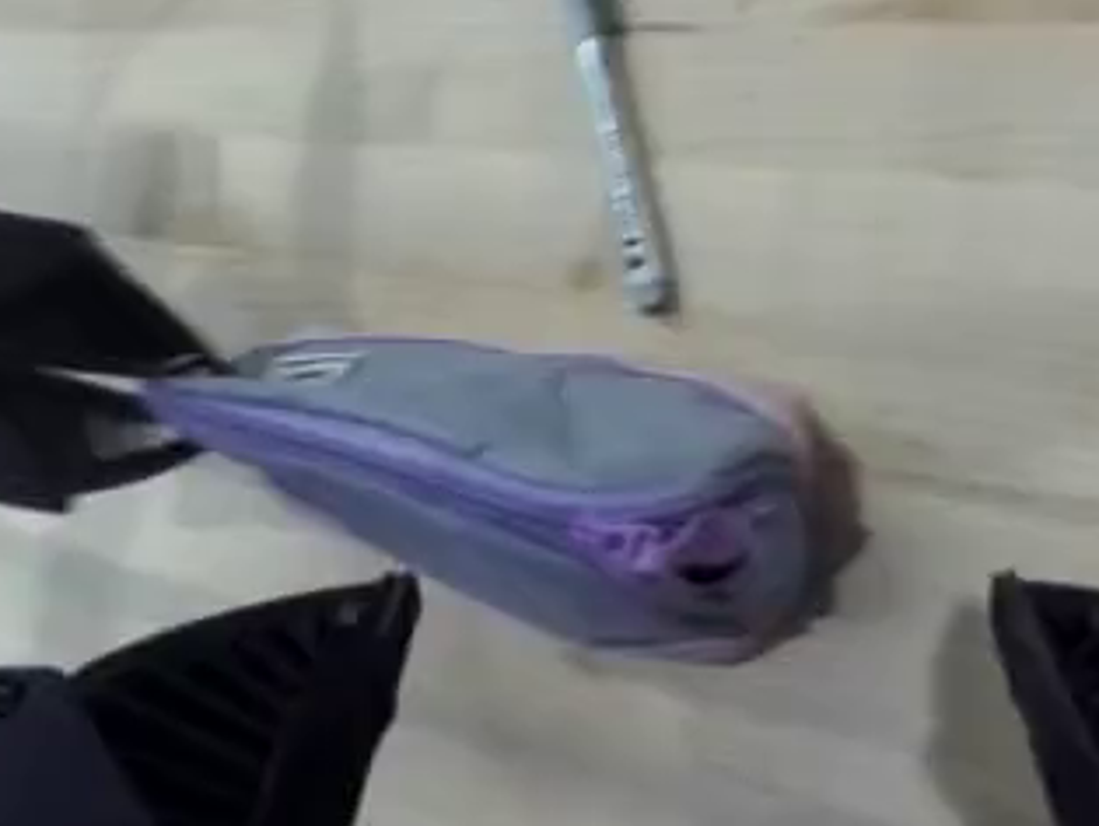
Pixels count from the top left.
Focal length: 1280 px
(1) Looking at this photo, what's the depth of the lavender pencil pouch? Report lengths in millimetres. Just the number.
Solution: 318
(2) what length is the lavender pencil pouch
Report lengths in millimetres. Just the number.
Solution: 215
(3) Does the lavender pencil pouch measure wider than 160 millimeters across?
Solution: no
